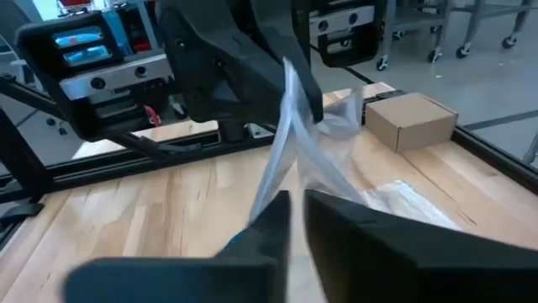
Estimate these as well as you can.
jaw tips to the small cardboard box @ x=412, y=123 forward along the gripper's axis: 33 cm
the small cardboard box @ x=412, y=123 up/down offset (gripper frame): 5 cm down
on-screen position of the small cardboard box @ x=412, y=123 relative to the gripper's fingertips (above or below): above
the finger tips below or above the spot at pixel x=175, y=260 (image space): above
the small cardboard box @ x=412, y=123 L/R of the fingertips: right
